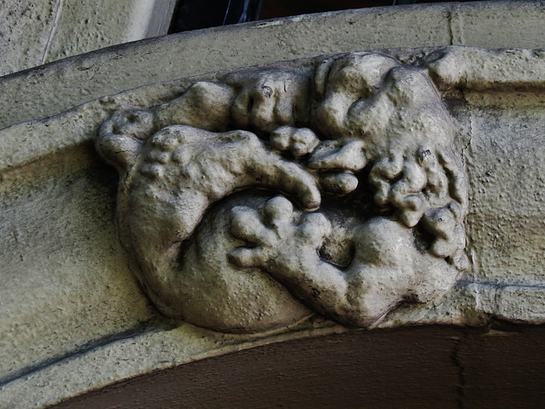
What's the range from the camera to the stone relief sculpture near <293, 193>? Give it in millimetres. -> 1081 mm
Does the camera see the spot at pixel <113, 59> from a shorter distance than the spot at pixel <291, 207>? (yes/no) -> no
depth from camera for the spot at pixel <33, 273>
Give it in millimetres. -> 1138 mm
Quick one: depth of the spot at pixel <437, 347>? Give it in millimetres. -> 1125 mm
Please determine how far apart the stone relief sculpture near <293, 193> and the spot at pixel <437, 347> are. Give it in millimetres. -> 245 mm
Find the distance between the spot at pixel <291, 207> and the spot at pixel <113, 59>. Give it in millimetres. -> 380 mm
